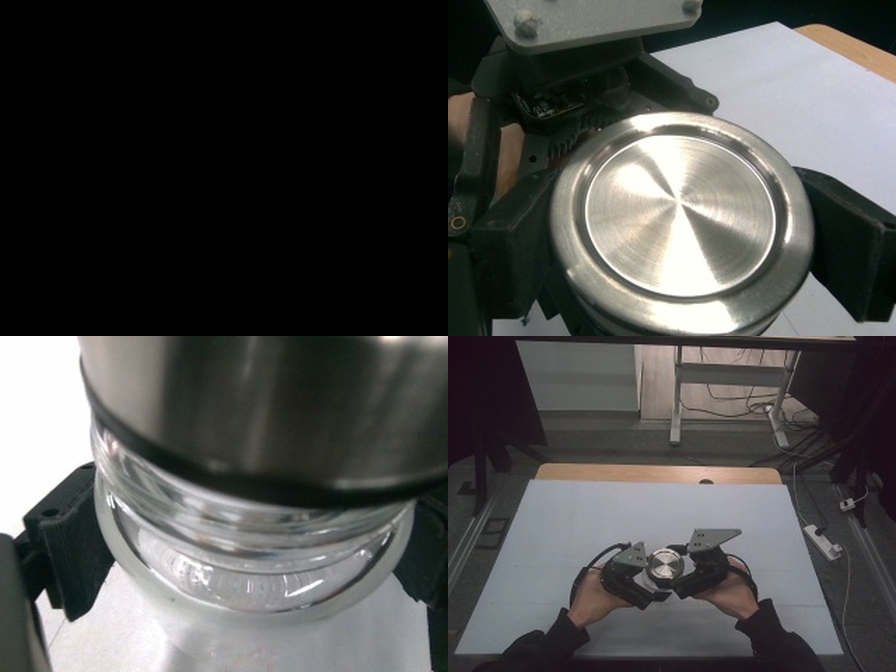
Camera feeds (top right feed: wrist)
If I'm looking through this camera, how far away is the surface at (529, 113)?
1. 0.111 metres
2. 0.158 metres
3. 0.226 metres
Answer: 1. 0.111 metres
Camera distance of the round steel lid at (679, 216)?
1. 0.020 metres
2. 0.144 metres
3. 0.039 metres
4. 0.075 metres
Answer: 4. 0.075 metres
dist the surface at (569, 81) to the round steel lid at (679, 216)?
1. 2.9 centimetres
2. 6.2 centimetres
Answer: 2. 6.2 centimetres
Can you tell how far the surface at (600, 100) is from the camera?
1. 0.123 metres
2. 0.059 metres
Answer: 1. 0.123 metres
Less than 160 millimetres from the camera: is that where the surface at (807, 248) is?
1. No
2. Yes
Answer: 2. Yes
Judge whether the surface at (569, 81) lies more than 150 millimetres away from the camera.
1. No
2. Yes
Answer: 1. No
